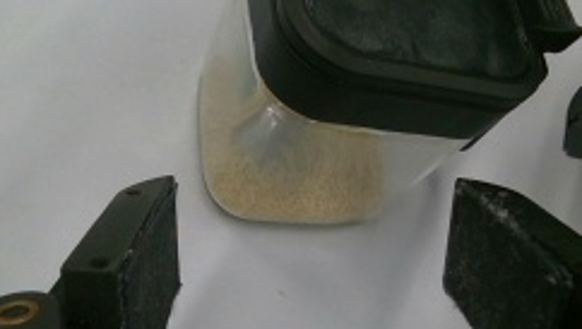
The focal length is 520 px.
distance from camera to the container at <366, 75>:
11.9 cm
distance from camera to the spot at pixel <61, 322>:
6.6 cm
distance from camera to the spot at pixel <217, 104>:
19.0 cm
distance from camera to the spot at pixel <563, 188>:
25.8 cm
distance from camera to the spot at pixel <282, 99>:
13.0 cm
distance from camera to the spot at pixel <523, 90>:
13.6 cm
